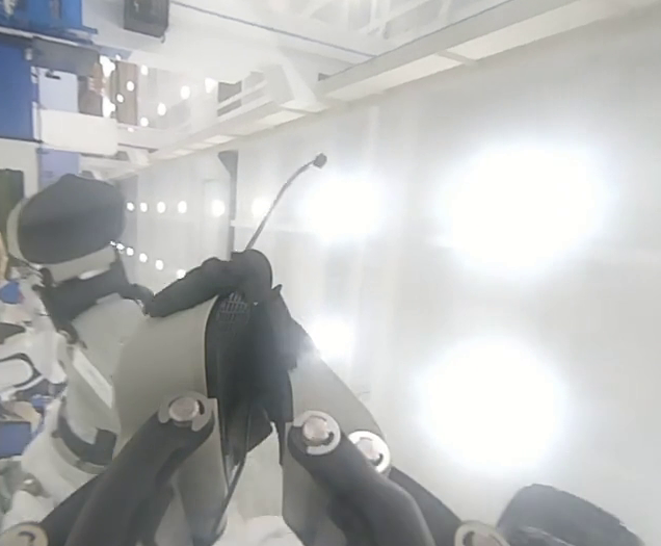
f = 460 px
What is the distance between the spot at pixel (428, 222) and the spot at pixel (587, 196), measured point to point?
A. 1.4 meters B. 2.9 meters
A

Does the camera see the spot at pixel (460, 10) at a greater distance than the spot at pixel (587, 196)?
A. No B. Yes
B

Distance of the spot at pixel (535, 157) from the lens?
A. 2.2 meters B. 3.2 meters C. 4.5 meters
C

Work out how far the spot at pixel (428, 222) is from the camera's viewpoint.
A. 3.1 meters B. 1.9 meters C. 1.2 meters D. 5.1 meters
D

What's the length of the vector from the spot at pixel (427, 75) to the spot at pixel (460, 10)?
A. 1.3 meters B. 2.7 meters C. 0.6 meters D. 5.7 meters
C

